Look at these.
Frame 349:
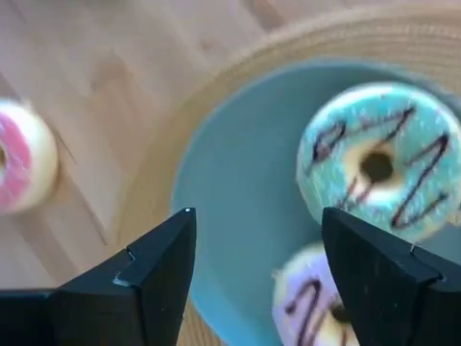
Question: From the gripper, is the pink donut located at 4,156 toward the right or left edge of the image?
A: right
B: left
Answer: B: left

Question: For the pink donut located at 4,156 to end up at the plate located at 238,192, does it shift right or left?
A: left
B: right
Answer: B: right

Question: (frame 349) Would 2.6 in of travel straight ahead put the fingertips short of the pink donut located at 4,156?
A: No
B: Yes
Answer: B: Yes

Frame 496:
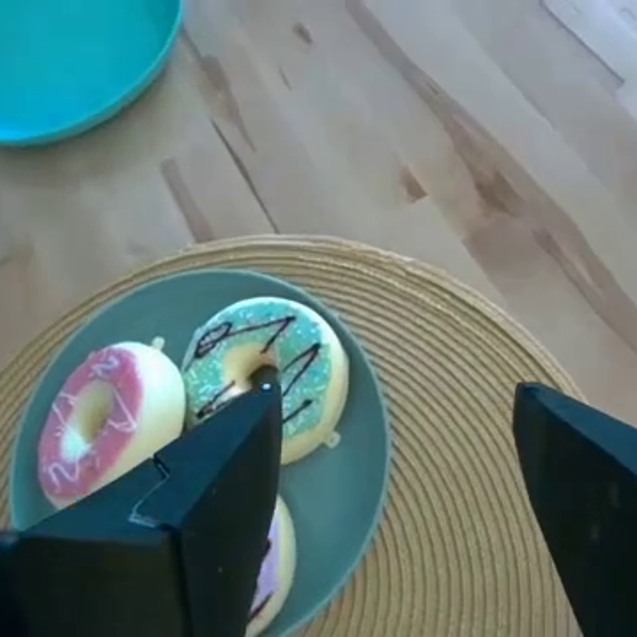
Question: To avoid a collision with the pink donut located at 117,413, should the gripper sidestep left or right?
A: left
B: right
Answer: B: right

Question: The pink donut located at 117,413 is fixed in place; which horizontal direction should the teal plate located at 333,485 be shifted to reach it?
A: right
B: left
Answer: B: left

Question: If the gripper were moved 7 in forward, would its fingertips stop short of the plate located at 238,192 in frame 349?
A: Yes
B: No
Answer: B: No

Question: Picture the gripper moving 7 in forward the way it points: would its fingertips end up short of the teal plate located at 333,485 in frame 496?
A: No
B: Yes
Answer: A: No

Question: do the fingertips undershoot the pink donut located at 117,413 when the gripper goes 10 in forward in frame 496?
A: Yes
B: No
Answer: B: No

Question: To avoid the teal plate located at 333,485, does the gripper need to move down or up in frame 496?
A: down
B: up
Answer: B: up

